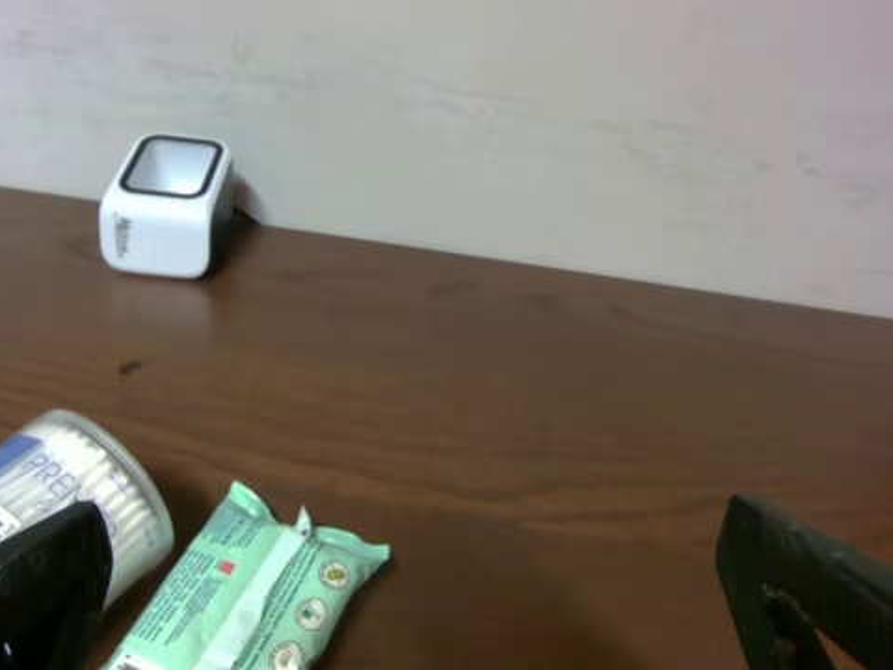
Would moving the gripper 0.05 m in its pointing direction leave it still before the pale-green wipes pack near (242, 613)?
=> Yes.
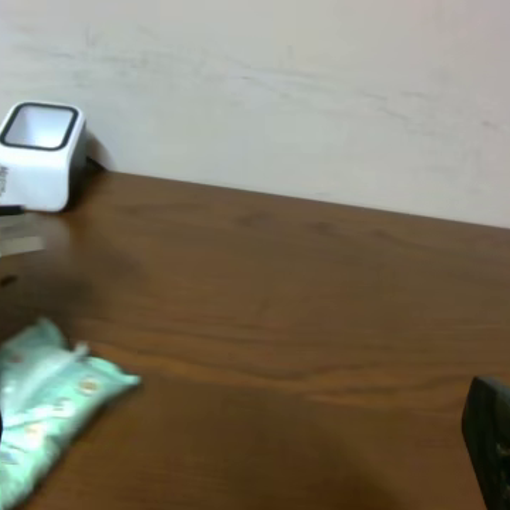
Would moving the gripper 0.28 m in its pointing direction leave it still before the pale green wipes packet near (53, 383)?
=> No.
